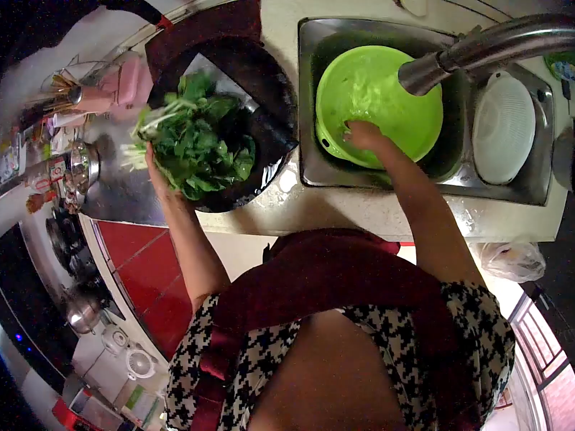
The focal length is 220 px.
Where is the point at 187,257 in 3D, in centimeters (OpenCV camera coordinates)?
(-18.1, 7.4, 36.3)

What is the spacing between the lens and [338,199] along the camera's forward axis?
0.446m

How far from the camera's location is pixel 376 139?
423 millimetres

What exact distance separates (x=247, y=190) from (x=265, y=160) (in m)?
0.069

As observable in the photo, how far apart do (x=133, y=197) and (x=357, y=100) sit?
0.707 metres

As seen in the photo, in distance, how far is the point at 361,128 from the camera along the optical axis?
0.458m

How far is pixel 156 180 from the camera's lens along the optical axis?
0.343m

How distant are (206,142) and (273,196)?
0.662 feet

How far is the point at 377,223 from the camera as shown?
0.436 meters

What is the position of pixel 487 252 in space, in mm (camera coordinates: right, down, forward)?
(563, 104, 427)

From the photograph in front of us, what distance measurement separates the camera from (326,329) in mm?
182

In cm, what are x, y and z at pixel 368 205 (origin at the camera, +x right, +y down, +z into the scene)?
(16.6, -2.1, 43.5)

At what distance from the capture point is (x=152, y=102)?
1.248 ft

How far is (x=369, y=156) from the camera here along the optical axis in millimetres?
486

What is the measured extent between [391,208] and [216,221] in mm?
410

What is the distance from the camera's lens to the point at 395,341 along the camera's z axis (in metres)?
0.143

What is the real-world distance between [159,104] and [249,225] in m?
0.350
